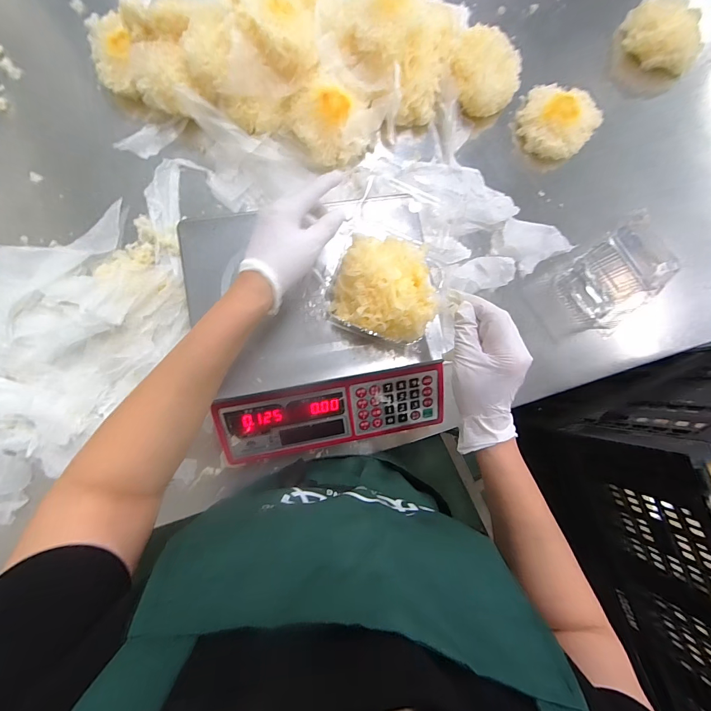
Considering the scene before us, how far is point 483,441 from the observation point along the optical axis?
312mm

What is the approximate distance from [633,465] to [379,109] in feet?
2.018

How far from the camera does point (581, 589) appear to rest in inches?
12.46

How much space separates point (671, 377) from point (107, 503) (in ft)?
2.769

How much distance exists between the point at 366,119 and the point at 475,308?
16.01 inches

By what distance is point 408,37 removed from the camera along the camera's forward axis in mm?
504

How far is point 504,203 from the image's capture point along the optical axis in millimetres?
580

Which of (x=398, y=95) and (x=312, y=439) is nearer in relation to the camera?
(x=312, y=439)

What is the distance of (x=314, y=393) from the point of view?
17.17 inches

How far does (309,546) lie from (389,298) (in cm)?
24.2

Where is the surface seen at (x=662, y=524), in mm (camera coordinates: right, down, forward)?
(386, 212, 432)

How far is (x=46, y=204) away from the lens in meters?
0.489

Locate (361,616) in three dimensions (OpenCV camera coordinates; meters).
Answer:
(0.003, 0.133, 0.176)

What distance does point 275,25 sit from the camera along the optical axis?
1.488 ft

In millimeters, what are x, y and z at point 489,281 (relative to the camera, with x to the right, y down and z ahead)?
(213, -118, 547)

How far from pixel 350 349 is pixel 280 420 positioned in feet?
0.433

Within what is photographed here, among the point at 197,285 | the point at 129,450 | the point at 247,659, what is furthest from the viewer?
the point at 197,285

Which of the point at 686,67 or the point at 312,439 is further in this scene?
the point at 686,67

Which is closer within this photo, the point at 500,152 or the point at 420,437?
the point at 420,437

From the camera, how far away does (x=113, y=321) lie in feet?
1.446

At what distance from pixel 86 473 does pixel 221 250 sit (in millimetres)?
271

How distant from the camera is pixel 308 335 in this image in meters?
0.409

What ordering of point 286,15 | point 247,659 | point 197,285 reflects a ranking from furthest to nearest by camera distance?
point 286,15, point 197,285, point 247,659
